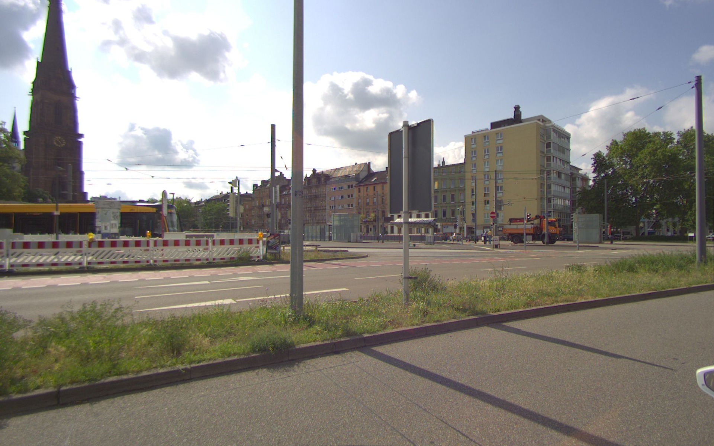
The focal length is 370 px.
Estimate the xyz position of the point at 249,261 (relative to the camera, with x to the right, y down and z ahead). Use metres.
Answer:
(-4.72, 1.49, 15.68)

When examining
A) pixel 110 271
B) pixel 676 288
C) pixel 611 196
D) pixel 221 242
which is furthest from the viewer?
pixel 611 196

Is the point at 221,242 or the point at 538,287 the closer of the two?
the point at 538,287

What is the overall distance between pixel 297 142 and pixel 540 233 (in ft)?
164

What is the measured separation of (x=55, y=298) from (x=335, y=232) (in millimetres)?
49335

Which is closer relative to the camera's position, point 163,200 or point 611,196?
point 163,200

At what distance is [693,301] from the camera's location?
745 centimetres

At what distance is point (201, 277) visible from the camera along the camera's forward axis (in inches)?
432

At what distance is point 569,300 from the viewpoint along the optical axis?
6842 millimetres

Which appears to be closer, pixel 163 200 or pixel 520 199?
pixel 163 200

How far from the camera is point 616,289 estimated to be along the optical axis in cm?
793

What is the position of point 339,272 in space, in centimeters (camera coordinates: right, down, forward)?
(-69, 151, 1233)

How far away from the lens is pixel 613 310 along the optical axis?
257 inches

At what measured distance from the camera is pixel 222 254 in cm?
1579

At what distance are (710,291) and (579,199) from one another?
70116mm

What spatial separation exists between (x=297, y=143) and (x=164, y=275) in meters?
8.17

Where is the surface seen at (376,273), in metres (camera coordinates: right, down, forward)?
(0.54, 1.52, 12.14)

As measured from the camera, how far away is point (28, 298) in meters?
7.97

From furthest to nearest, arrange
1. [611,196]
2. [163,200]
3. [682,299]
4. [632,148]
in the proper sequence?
[611,196]
[632,148]
[163,200]
[682,299]

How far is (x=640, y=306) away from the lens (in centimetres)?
687

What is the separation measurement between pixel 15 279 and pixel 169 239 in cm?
487

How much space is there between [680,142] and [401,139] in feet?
281

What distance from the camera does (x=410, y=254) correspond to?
2193 cm
